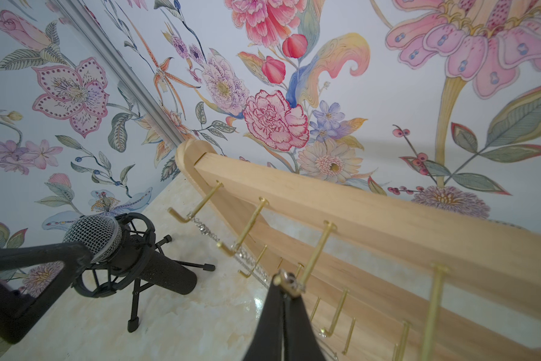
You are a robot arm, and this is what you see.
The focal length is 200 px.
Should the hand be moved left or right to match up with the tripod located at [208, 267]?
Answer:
Going by the photo, left.
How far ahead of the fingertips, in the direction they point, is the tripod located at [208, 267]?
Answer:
About 20.9 centimetres, forward only.
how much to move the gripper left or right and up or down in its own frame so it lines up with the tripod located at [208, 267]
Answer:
Move 14.6 centimetres to the left and 23.8 centimetres down.
